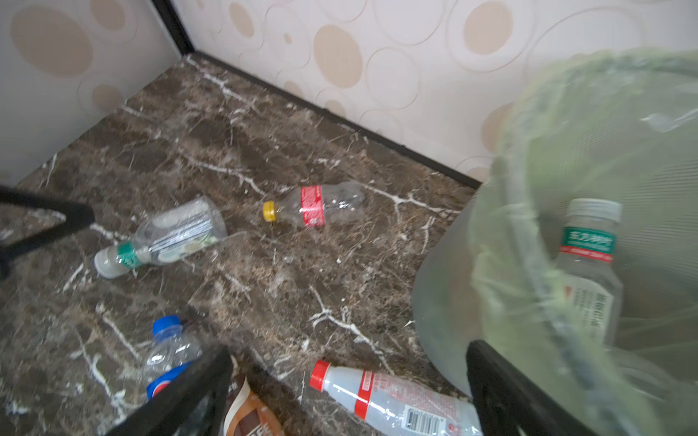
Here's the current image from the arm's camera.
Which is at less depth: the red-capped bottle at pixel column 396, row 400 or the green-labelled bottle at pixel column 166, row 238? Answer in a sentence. Measured from the camera, the closer of the red-capped bottle at pixel column 396, row 400 and the green-labelled bottle at pixel column 166, row 238 is the red-capped bottle.
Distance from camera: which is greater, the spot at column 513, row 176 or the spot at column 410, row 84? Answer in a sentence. Of the two, the spot at column 513, row 176 and the spot at column 410, row 84, the farther is the spot at column 410, row 84.
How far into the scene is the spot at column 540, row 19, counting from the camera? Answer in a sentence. From the viewpoint of this photo, the spot at column 540, row 19 is 28.3 centimetres away.
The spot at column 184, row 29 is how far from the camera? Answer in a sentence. From where the picture was taken, the spot at column 184, row 29 is about 59.3 centimetres away.
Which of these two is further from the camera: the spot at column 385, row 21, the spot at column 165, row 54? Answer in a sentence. For the spot at column 385, row 21 versus the spot at column 165, row 54, the deeper object is the spot at column 165, row 54.
